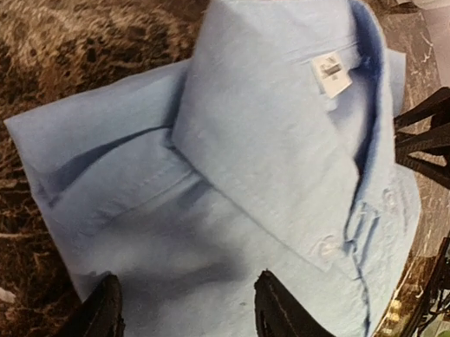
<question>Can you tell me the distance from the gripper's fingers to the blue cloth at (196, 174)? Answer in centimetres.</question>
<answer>4.0</answer>
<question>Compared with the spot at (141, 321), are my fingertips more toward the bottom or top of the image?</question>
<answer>top</answer>
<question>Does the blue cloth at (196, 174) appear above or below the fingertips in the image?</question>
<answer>above</answer>
